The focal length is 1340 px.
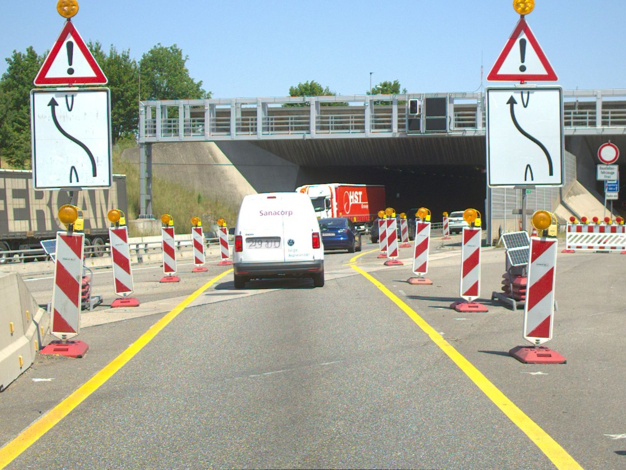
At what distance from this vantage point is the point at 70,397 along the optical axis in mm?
11076

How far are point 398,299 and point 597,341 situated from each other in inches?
273

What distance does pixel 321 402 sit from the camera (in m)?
11.0

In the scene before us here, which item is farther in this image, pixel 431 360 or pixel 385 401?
pixel 431 360

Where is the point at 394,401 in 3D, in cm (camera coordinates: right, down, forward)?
(67, 136, 1100)

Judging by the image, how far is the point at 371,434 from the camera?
31.0 feet

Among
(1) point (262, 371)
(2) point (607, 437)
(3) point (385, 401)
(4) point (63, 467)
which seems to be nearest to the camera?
(4) point (63, 467)

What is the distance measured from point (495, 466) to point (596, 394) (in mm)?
3600

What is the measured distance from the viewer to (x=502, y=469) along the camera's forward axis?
8.15 m

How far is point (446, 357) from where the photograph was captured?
14297 mm

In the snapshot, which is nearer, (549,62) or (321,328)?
(321,328)

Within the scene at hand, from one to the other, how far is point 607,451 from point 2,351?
16.2ft

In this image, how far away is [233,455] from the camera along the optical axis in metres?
8.51

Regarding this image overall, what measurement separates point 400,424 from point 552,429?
3.60 feet

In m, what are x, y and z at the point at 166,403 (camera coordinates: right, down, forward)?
(-1.19, 1.36, 10.89)

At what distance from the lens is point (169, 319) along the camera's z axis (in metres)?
18.6

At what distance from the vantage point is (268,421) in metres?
9.91

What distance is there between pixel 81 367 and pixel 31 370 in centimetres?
177

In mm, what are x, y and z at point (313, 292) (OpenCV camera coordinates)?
(20, 1045, 24442)

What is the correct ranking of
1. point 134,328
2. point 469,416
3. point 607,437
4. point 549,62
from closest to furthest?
point 607,437 < point 469,416 < point 134,328 < point 549,62

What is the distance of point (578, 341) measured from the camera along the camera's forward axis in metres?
16.3

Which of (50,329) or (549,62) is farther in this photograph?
(549,62)

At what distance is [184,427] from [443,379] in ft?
11.8
